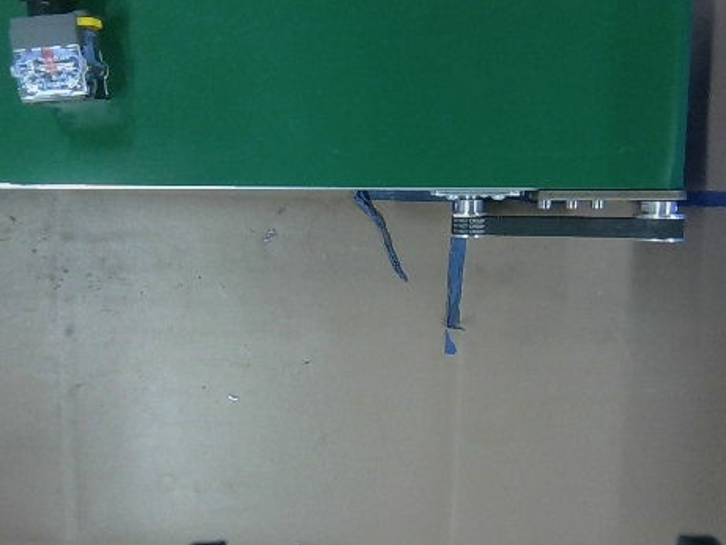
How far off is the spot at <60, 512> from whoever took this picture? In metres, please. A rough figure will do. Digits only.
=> 0.49
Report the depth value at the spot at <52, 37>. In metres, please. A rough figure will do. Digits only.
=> 0.37
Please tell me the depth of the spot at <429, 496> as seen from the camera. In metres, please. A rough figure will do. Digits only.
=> 0.48
